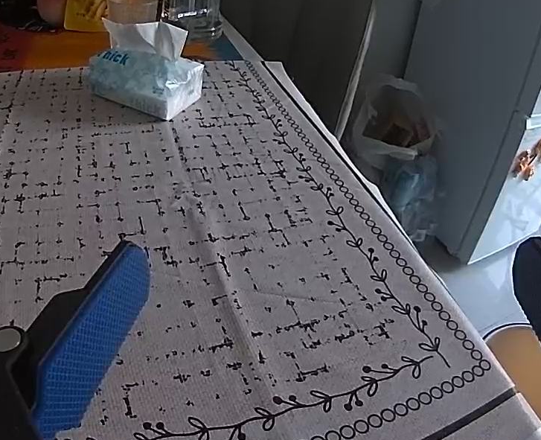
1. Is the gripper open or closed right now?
open
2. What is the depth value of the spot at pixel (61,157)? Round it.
Looks like 48 centimetres.
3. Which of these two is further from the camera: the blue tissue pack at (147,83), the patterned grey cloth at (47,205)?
The blue tissue pack is further.
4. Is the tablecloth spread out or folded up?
It is spread out over the table, with a few light creases.
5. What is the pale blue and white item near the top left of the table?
a pack of tissues
